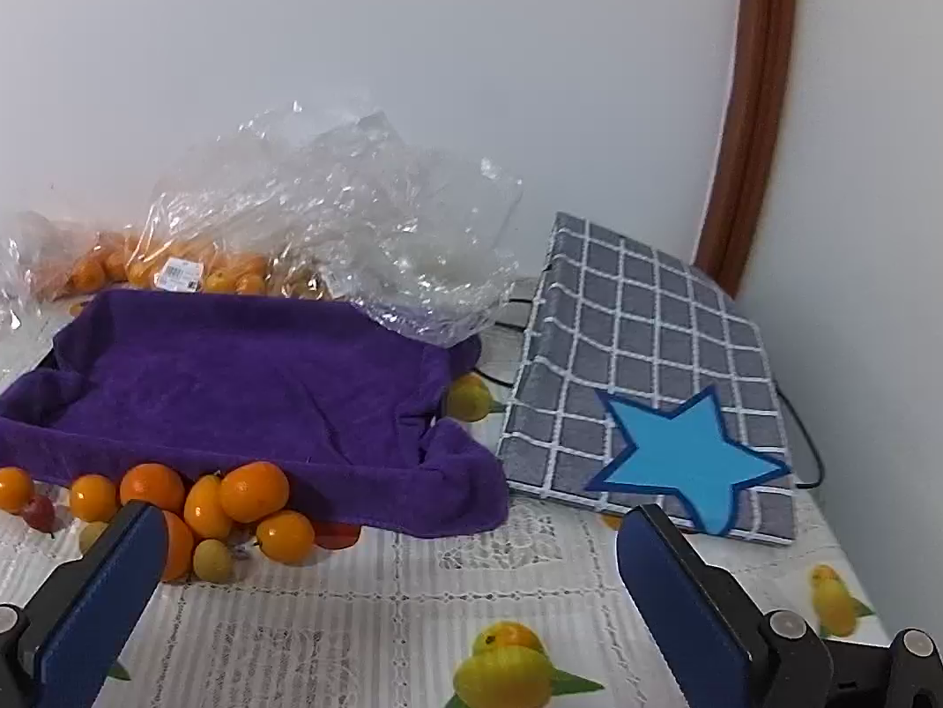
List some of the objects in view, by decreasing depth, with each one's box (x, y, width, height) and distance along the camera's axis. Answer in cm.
- orange fruit: [69, 255, 38, 39], 54.2 cm
- gray checkered cloth: [498, 213, 297, 331], 47.1 cm
- blue star: [587, 387, 203, 147], 35.9 cm
- orange fruit: [311, 520, 50, 30], 32.2 cm
- orange fruit: [119, 463, 67, 49], 30.0 cm
- orange fruit: [182, 474, 52, 66], 29.6 cm
- orange fruit: [69, 474, 51, 48], 29.5 cm
- orange fruit: [256, 511, 59, 53], 29.1 cm
- orange fruit: [220, 461, 69, 63], 29.1 cm
- orange fruit: [161, 511, 35, 71], 27.6 cm

